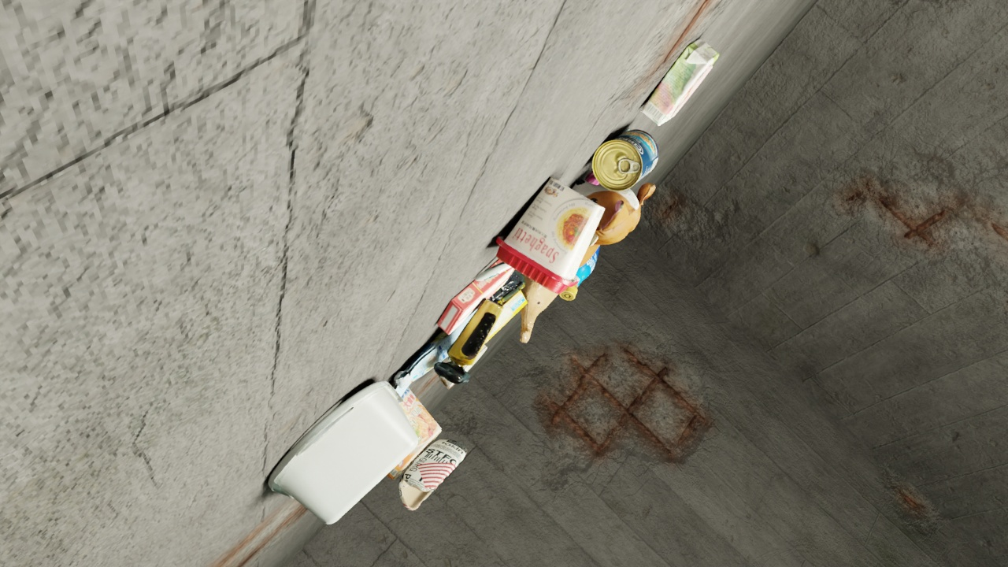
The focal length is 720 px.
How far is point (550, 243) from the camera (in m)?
0.892
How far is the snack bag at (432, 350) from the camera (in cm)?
118.6
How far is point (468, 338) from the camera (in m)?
1.086
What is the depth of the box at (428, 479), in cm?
125.3
